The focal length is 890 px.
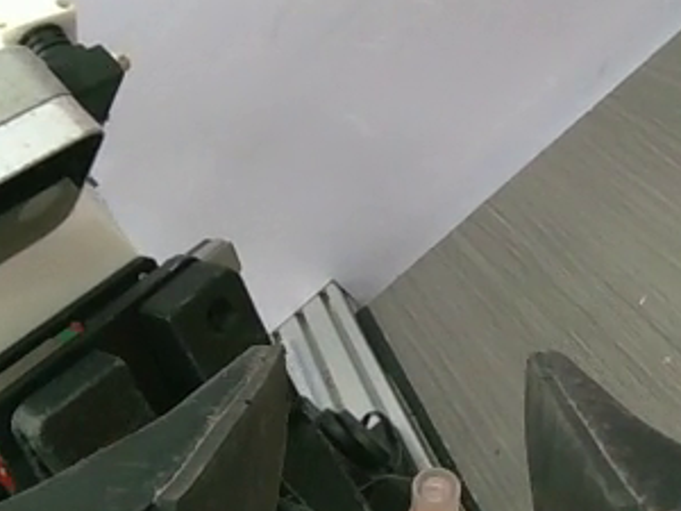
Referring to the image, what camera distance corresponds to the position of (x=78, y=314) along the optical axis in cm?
19.9

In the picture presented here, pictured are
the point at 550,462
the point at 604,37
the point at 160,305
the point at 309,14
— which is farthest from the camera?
the point at 604,37

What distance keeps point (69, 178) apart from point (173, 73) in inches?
22.35

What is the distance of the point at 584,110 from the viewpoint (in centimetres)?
82.8

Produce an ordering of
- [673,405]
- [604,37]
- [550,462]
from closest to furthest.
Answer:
[550,462]
[673,405]
[604,37]

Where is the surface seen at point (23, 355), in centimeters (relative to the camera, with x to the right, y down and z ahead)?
(-6.5, 2.1, 19.1)

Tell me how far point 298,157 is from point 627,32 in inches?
12.76

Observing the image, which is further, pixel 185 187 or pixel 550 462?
pixel 185 187

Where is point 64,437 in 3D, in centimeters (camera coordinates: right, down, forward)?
(-5.2, 3.5, 17.4)

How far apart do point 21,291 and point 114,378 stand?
0.031 metres

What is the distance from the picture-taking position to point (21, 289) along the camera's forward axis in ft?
0.636

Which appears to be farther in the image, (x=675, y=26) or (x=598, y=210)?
(x=675, y=26)

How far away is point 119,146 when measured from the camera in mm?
745

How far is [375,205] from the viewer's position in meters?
0.822

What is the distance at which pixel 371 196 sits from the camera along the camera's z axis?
817 mm

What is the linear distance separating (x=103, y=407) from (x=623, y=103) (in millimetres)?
641

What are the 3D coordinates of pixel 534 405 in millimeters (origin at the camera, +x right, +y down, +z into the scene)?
(28, 22, 127)

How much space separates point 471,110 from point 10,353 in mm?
658

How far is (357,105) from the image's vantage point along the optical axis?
775mm

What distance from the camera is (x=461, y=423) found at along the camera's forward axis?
0.621 meters

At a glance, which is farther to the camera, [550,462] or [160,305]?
[160,305]

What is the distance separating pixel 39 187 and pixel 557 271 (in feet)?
1.743

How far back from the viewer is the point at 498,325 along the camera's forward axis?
2.166ft
